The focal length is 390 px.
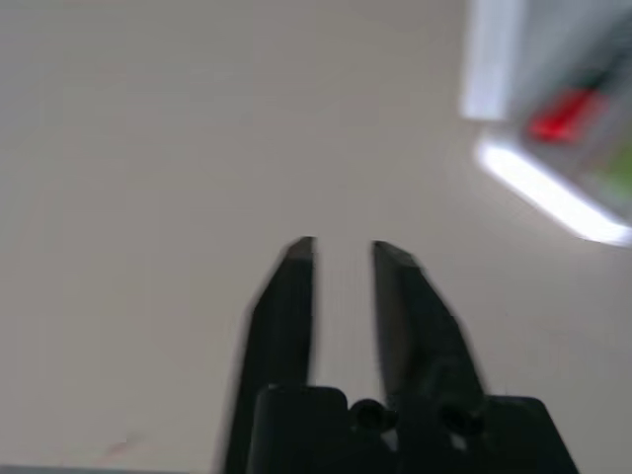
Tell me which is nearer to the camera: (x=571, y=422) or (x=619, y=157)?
(x=571, y=422)

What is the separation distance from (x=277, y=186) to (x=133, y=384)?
115mm

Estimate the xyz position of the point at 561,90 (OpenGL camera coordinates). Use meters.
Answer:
(0.138, 0.083, -0.216)

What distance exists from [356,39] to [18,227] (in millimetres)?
217

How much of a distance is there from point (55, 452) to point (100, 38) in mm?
236

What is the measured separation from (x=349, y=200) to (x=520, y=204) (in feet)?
0.287

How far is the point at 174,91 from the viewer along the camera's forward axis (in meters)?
0.229

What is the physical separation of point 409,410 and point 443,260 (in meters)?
0.136

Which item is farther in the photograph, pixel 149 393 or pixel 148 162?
pixel 148 162

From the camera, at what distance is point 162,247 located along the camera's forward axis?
7.62 inches

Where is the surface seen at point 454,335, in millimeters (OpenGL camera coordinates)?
(31, -21, -85)

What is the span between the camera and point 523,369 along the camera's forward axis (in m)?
0.168

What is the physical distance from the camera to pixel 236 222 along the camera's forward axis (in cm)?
19.7

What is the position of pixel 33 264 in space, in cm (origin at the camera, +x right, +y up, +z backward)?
(-14.0, -1.3, -19.2)

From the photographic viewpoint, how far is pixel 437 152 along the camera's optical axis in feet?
0.686

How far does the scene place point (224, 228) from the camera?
0.643 feet

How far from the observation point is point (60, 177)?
0.689 feet

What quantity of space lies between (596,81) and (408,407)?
0.232 metres

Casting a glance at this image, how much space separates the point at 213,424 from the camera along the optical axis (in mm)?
163

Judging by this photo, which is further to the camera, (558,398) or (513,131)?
(513,131)

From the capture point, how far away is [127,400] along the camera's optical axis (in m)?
0.167
